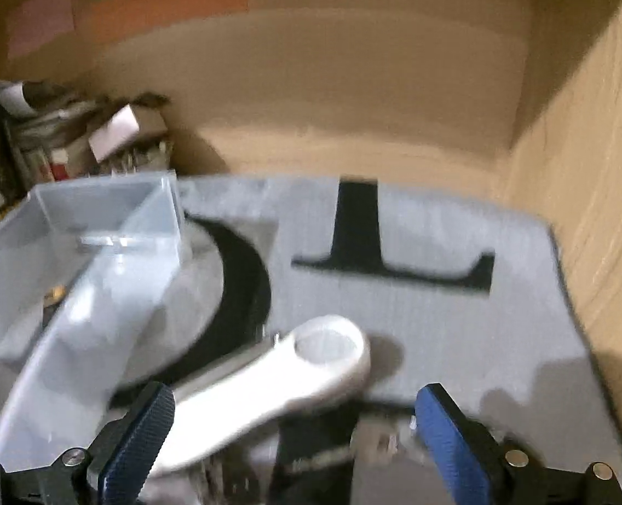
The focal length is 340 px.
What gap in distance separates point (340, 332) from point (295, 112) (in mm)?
289

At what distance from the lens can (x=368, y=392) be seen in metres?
0.179

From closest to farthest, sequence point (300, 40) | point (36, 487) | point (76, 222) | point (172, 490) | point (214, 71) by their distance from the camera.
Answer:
point (36, 487), point (172, 490), point (76, 222), point (300, 40), point (214, 71)

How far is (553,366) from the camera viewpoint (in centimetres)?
18.4

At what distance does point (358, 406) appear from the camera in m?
0.172

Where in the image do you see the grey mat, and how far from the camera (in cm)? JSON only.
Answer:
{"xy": [467, 320], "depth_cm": 22.2}

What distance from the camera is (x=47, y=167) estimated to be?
305 millimetres

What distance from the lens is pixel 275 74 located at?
0.347m

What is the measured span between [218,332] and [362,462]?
12.2 centimetres

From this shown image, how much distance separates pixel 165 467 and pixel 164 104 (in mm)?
398

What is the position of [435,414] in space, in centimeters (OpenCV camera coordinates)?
(3.9, 4.8, 9.0)

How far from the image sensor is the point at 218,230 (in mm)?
299

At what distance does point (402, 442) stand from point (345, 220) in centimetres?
20.3

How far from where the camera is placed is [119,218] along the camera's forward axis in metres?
0.254

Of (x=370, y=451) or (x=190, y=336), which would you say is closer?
(x=370, y=451)

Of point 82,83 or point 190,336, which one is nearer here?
point 190,336

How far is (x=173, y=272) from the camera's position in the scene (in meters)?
0.256

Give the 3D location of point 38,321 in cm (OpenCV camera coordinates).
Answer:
(-22.6, 4.8, 20.9)
